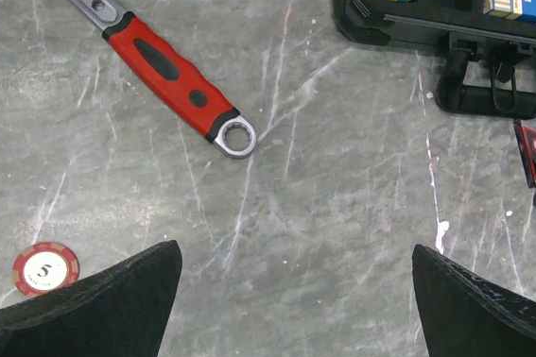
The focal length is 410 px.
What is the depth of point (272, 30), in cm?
34.3
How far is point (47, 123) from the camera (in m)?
0.29
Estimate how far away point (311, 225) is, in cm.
34.2
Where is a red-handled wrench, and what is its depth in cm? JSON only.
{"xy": [163, 68], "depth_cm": 29.9}
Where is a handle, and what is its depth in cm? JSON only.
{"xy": [466, 99], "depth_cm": 37.3}
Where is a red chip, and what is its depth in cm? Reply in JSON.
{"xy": [45, 263], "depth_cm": 27.9}
